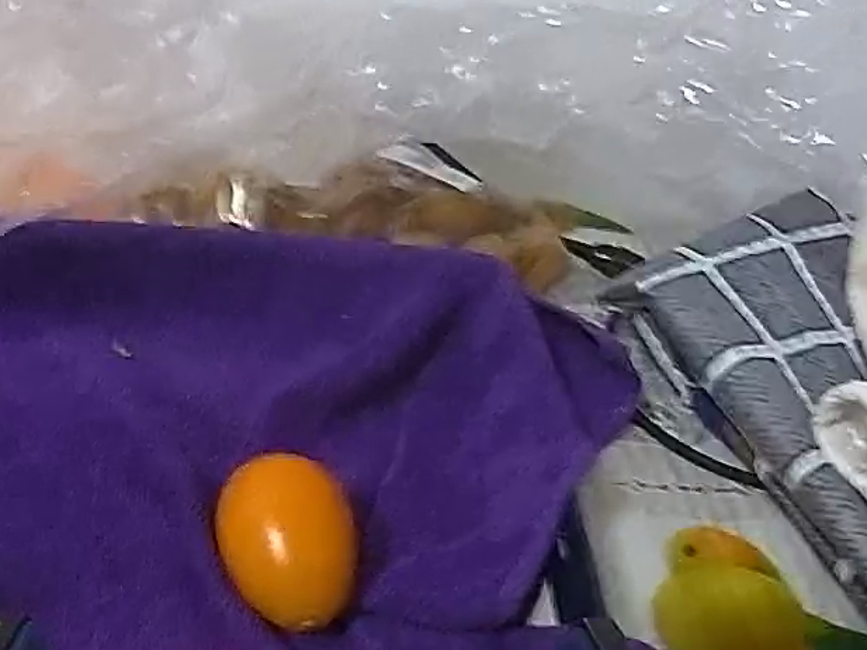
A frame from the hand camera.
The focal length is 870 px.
So the gripper opens to 20 mm. Is the small oval orange fruit located at (281, 511) too wide for it?
Answer:
yes
Which way in the image, up or down, should the robot move the small oval orange fruit located at (281, 511) to put it at the grey checked cloth located at (742, 315)?
Answer:
up
From the camera's view, compared with the grey checked cloth located at (742, 315), is the small oval orange fruit located at (281, 511) right or left?
Answer:
left
